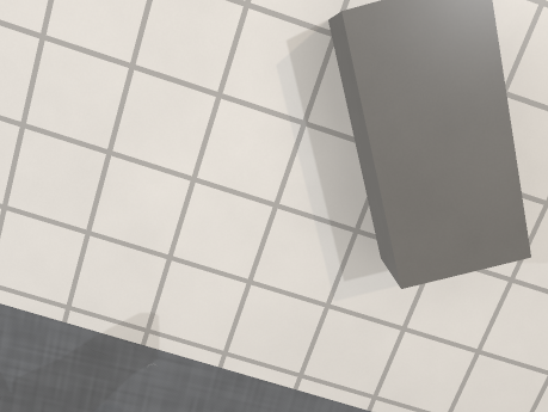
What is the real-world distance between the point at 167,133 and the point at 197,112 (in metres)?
0.016

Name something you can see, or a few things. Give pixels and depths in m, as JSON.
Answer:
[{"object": "block", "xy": [433, 130], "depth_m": 0.212}]

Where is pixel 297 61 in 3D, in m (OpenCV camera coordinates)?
(0.010, -0.062, 0.241)

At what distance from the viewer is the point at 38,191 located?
25.0 centimetres

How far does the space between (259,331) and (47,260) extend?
4.19 inches

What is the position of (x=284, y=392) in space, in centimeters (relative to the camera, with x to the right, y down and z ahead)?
(0.5, 9.4, 28.1)

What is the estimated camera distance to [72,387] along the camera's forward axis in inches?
10.90

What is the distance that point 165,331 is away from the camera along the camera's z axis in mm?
269

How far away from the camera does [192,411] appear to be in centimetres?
28.2

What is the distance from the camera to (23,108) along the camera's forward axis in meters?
0.241

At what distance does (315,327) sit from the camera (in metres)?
0.271

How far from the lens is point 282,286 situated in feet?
0.871

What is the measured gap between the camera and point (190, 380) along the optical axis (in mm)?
278
